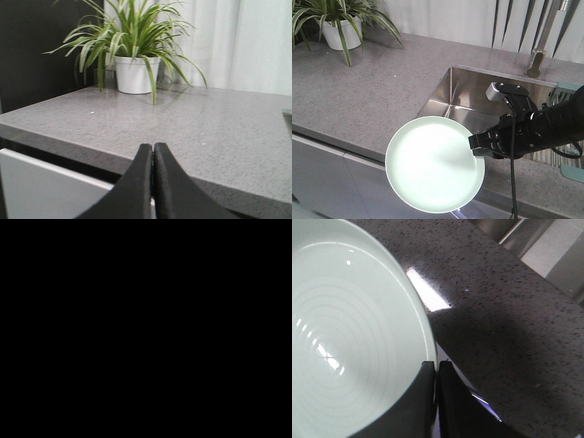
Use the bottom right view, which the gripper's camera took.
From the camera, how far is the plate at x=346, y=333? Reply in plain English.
Estimated at 147 mm.
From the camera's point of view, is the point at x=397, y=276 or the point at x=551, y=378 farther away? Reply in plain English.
The point at x=551, y=378 lies farther out.
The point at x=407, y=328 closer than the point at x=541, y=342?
yes
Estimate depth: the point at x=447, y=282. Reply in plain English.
About 244 mm.
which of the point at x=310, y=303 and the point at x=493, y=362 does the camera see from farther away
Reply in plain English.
The point at x=493, y=362 is the farther one.
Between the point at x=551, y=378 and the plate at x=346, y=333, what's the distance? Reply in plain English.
My estimate is 161 mm.
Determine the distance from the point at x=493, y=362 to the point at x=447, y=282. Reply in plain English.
About 97 mm apart.
